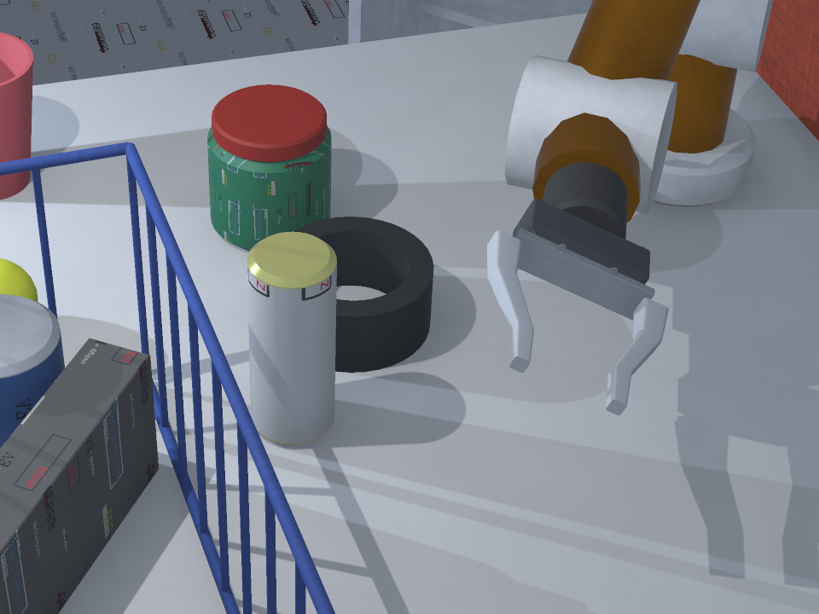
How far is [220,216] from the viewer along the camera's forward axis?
47.64 inches

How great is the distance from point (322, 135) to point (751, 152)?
337mm

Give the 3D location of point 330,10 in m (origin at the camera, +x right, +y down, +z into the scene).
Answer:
(-0.133, -0.499, 2.851)

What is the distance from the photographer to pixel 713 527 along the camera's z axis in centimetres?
102.6

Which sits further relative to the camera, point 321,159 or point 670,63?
point 321,159

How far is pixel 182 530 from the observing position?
1.01 metres

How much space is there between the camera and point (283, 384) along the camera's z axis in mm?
1029

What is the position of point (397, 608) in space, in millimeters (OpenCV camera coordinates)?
(-7, 172, 967)

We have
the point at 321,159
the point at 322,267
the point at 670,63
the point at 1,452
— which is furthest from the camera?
the point at 321,159

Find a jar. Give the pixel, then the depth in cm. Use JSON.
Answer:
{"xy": [268, 163], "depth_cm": 116.8}

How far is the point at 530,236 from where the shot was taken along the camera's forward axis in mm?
980

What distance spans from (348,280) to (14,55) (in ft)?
0.99

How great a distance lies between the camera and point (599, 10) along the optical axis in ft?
3.63

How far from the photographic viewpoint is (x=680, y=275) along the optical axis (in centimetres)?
121.8

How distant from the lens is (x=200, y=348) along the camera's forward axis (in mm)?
1135

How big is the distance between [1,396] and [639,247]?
1.254 feet

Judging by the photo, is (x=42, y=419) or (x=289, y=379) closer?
(x=42, y=419)

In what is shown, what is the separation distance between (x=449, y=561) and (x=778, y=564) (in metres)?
0.20
